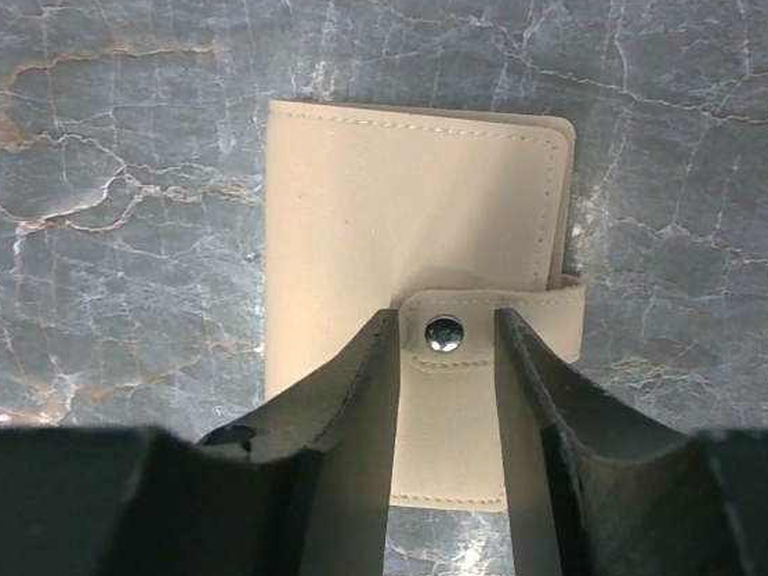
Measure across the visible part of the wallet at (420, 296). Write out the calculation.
Real size ≈ 11.2 cm
Endpoints: (409, 506), (431, 109)
Size in pixels = sqrt((431 - 409)^2 + (506 - 109)^2) = 398 px
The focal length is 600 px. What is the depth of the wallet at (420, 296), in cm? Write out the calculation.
Distance = focal length * real size / size in pixels = 600 * 11.2 / 398 = 16.9 cm
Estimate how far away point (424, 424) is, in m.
0.165
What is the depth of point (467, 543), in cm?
18.5
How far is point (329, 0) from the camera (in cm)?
15.2
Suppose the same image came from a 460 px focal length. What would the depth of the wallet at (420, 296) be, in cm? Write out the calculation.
Distance = focal length * real size / size in pixels = 460 * 11.2 / 398 = 12.9 cm
